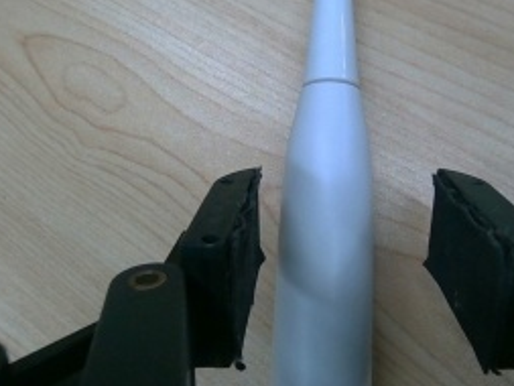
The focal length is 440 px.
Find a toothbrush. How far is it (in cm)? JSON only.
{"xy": [322, 332], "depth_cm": 10.0}
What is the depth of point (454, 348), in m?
0.118
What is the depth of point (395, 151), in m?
0.129
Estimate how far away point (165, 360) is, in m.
0.052
